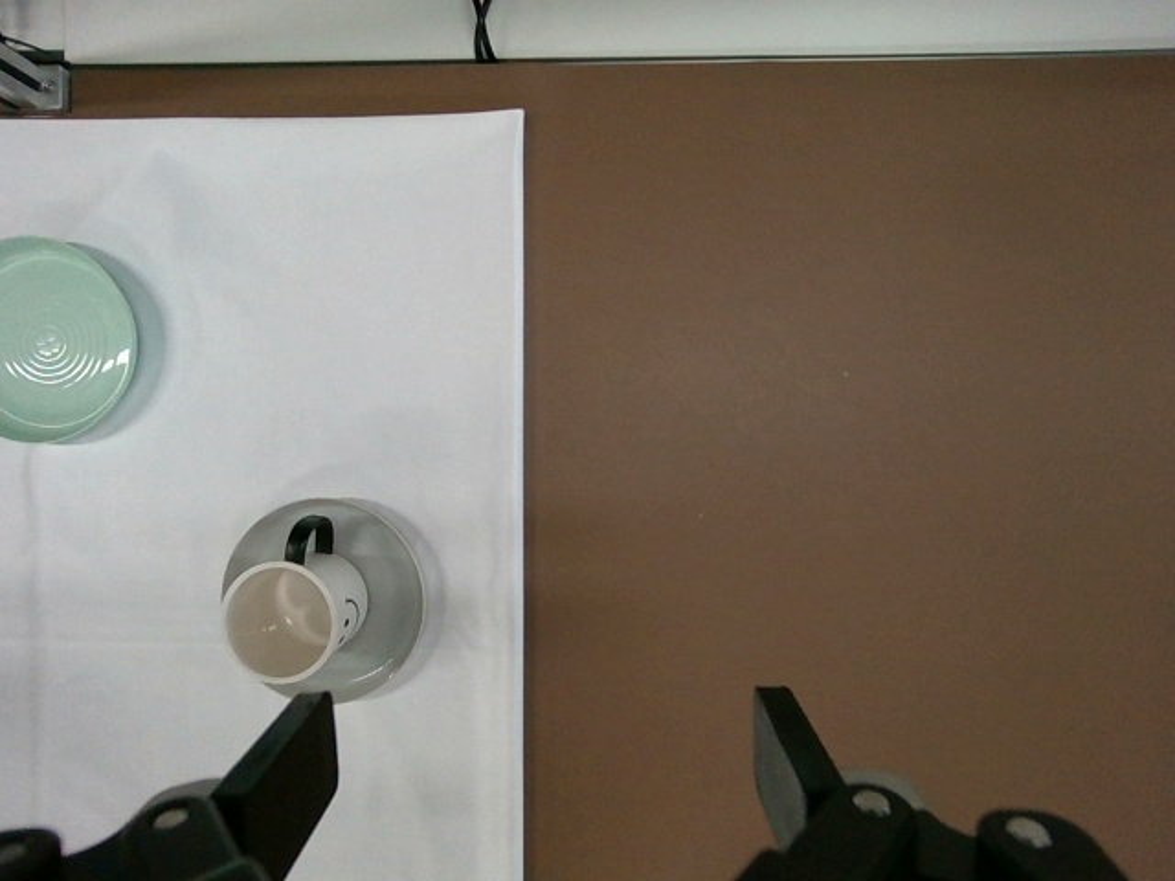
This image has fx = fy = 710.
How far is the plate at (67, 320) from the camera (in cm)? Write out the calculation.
Actual size ≈ 17.5 cm
Edges: (68, 245), (68, 437)
Size in the image = 437 - 245 = 192 px
Depth = focal length × actual size / size in the image = 710 × 17.5 / 192 = 64.7 cm
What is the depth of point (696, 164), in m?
0.624
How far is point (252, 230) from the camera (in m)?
0.646
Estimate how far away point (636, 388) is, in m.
0.629
